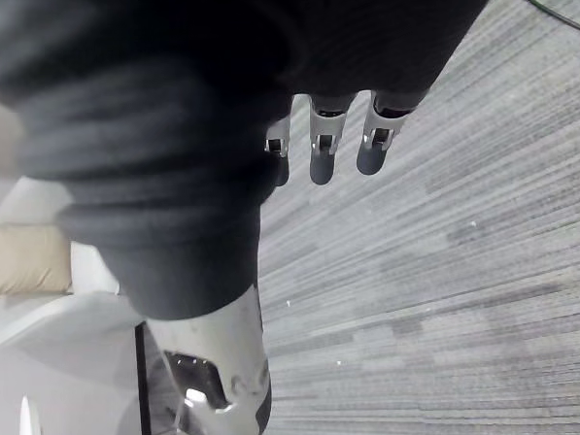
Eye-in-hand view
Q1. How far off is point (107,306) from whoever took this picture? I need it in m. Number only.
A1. 1.082

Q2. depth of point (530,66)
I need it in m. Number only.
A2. 0.539

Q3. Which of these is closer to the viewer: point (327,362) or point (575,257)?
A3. point (575,257)

